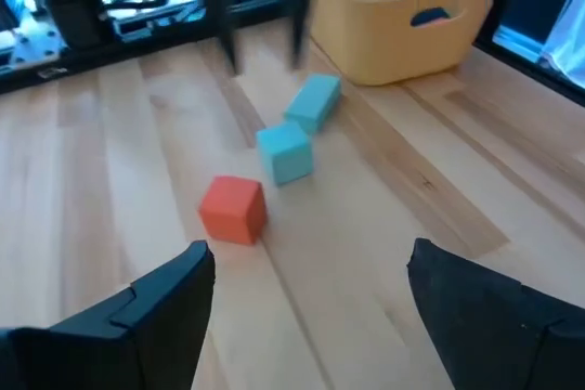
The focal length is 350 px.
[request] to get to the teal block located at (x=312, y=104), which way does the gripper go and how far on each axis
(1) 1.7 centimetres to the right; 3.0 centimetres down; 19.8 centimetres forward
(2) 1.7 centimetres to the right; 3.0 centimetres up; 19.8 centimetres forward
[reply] 2
